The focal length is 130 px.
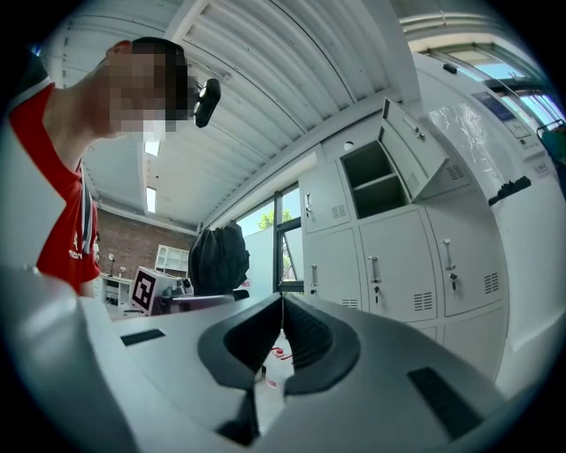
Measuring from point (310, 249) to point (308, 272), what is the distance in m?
0.12

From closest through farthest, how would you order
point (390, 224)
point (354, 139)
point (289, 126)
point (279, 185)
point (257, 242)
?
point (390, 224) < point (354, 139) < point (289, 126) < point (279, 185) < point (257, 242)

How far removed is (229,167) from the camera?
2116 millimetres

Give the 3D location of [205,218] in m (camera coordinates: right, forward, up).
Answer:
(-2.515, 3.874, 0.280)

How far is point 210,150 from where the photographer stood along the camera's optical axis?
174.5 centimetres

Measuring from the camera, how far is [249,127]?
1483mm

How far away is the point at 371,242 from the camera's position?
50.5 cm

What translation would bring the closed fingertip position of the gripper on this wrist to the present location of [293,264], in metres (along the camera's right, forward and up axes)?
(0.126, 1.728, -0.471)

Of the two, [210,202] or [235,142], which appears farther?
[210,202]

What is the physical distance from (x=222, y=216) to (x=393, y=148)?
344.7 centimetres

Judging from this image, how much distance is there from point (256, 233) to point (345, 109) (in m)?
2.41

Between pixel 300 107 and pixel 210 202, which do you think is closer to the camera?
pixel 300 107

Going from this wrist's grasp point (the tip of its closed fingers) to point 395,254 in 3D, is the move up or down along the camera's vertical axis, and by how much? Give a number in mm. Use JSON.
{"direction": "down", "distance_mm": 51}

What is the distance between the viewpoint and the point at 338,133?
1.36m

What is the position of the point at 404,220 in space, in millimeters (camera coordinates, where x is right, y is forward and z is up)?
(482, 430, 28)

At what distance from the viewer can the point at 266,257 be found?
7.061 feet

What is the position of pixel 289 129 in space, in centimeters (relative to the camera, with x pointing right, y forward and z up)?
(6.4, 152.8, 129.7)

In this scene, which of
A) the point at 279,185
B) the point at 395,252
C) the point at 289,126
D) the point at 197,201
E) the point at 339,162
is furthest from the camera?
the point at 197,201

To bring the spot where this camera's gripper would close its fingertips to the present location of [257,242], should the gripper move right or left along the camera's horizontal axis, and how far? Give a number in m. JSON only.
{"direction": "left", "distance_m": 0.490}

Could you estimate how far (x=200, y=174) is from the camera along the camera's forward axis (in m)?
2.17

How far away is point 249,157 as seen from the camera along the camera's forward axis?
6.433 feet

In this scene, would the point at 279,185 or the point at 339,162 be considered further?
the point at 279,185

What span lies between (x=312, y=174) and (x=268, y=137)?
1274 mm

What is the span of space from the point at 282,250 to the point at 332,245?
4.566 feet

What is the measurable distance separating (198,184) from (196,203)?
79.8 centimetres

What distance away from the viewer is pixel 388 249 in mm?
450

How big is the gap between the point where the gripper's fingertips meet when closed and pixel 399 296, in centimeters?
55.1
